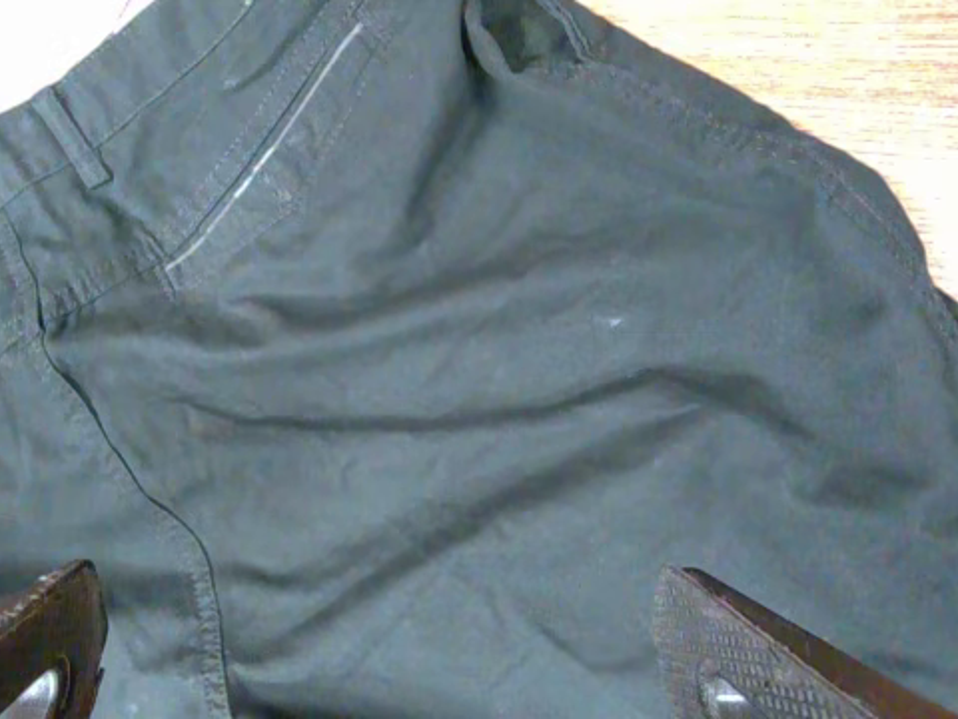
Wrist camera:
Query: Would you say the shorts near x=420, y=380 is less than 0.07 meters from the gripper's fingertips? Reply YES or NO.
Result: NO
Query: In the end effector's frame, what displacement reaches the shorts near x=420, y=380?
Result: right 0.010 meters; down 0.043 meters; forward 0.157 meters
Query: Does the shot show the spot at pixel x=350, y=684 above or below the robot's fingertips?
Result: below
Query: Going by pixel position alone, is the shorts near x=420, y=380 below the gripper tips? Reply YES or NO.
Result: NO
